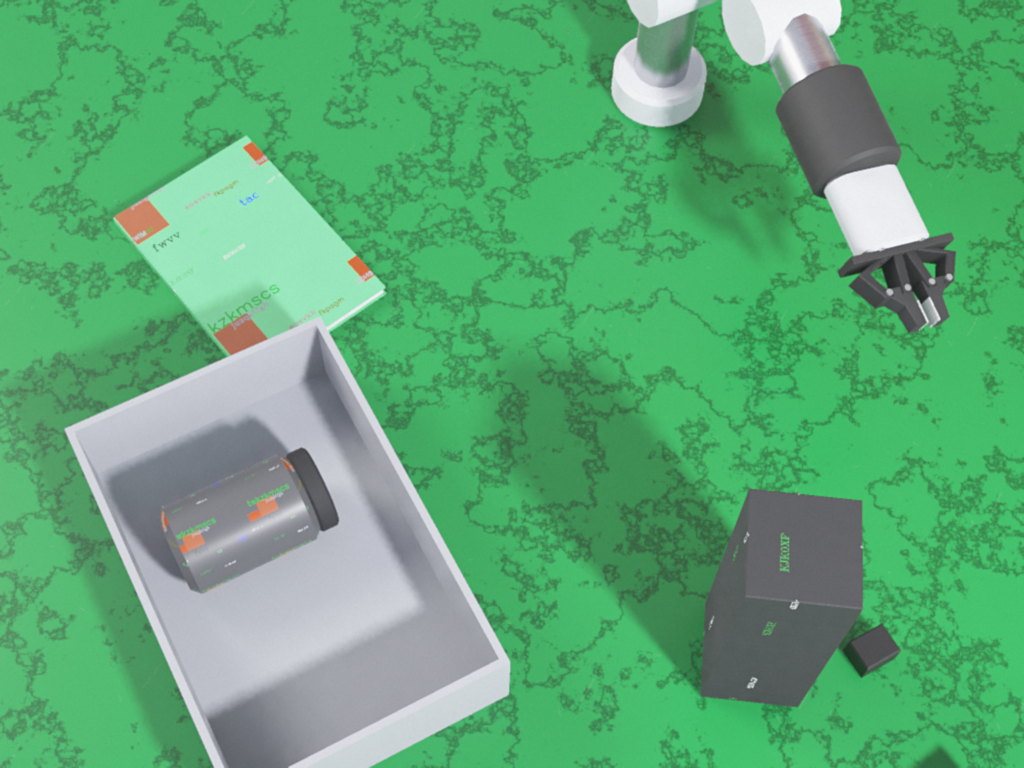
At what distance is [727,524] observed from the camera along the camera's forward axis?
3.695 feet

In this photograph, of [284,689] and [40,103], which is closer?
[284,689]

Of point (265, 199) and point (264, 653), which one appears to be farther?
point (265, 199)

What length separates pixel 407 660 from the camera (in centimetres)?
107.0

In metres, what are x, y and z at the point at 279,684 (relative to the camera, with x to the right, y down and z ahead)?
(-0.164, 0.212, 1.061)

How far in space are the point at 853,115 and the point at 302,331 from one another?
0.427 meters

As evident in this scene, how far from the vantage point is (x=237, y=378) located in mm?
1122

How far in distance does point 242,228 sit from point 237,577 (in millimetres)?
301

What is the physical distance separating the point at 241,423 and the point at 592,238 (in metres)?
0.326

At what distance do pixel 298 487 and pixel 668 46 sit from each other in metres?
0.477

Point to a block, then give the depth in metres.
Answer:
(871,650), 1.059 metres

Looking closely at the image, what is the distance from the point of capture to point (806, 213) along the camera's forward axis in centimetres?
125.9

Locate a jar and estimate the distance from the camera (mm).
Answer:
(248, 519), 1049 mm

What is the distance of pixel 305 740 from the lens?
1.042 metres

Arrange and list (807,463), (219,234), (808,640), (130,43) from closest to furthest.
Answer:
1. (808,640)
2. (807,463)
3. (219,234)
4. (130,43)

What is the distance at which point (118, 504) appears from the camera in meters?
1.123

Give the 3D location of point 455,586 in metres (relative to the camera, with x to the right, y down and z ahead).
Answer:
(-0.039, 0.140, 1.038)

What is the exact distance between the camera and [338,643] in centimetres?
107.5

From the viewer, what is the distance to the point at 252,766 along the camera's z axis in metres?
1.033
